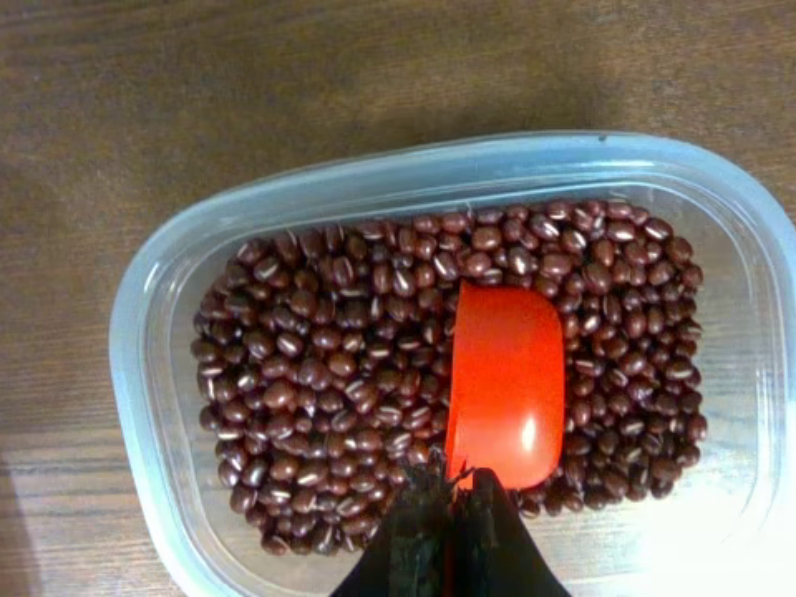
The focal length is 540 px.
**If the hand sits mid-frame, which side of it, right or left, has more room to spare because of the container @ (x=637, y=548)? Answer in JSON.**
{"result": "left"}

**Would a small pan to the right move the container @ (x=637, y=548) closer to the edge of the picture? Answer in JSON.**
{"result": "no"}

